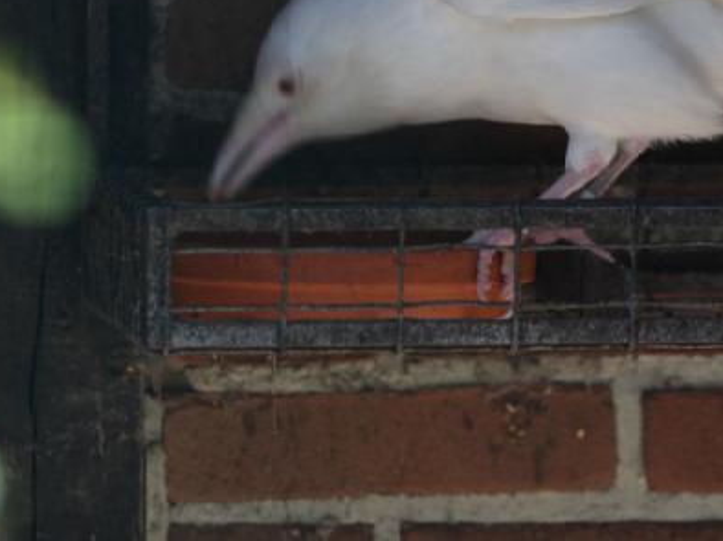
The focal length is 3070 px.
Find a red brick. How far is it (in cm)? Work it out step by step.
Location: (391, 444)
Edges: (167, 452), (611, 437)
Apparent size = sqrt((611 - 167)**2 + (452 - 437)**2) = 444 px
Actual size ~ 21.5 cm
Depth = focal length * actual size / apparent size = 3070 * 21.5 / 444 = 148.7 cm
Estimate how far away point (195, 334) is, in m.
1.266
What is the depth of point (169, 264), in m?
1.268
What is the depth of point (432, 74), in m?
1.434
